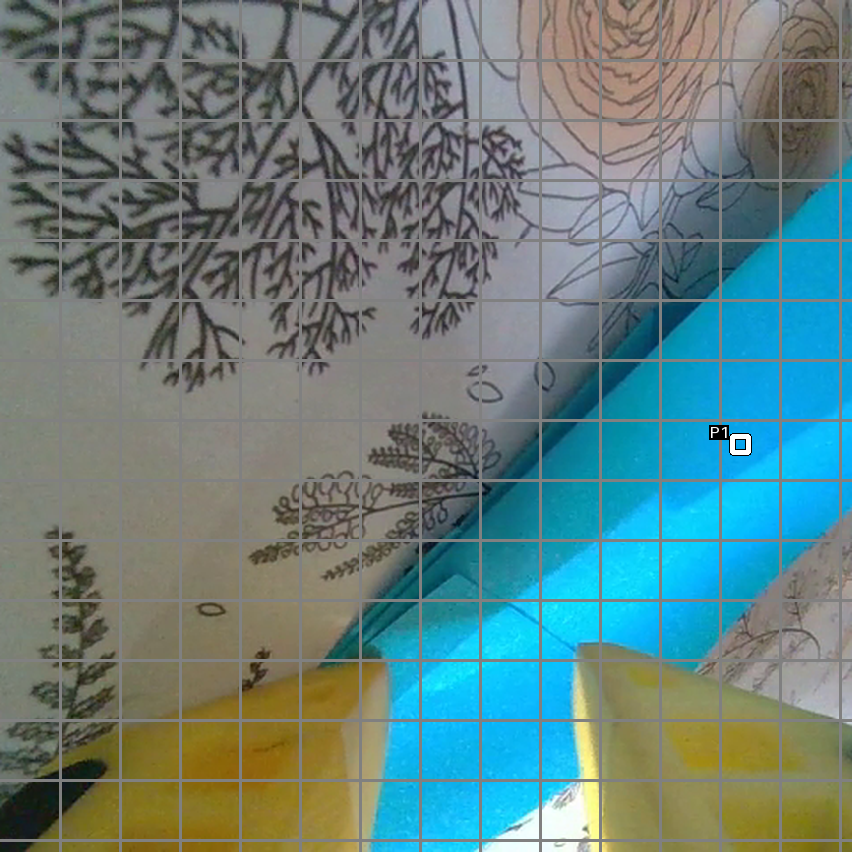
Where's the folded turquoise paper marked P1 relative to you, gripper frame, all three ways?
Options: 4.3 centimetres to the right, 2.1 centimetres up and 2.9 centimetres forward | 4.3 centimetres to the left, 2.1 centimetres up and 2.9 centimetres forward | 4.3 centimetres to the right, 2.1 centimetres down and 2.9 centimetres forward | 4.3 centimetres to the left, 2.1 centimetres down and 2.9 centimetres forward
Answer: 4.3 centimetres to the right, 2.1 centimetres up and 2.9 centimetres forward
